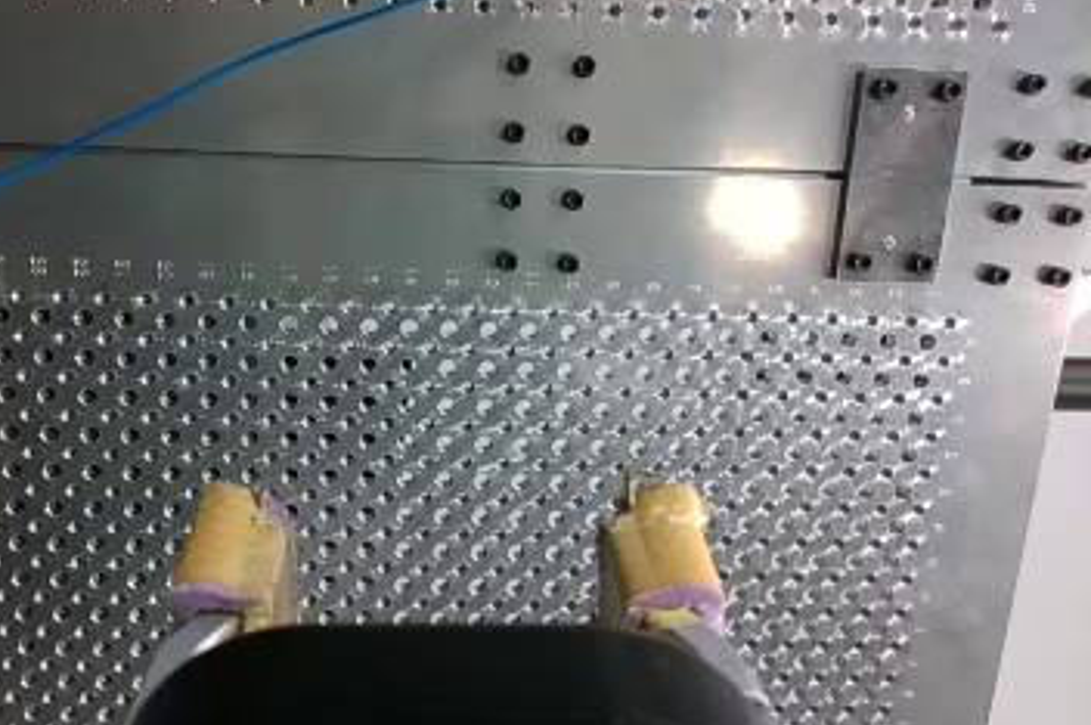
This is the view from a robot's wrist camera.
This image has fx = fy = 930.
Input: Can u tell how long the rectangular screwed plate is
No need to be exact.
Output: 10 cm.
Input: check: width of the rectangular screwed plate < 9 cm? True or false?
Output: True.
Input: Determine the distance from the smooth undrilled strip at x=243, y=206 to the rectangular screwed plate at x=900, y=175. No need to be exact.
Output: 31 cm.
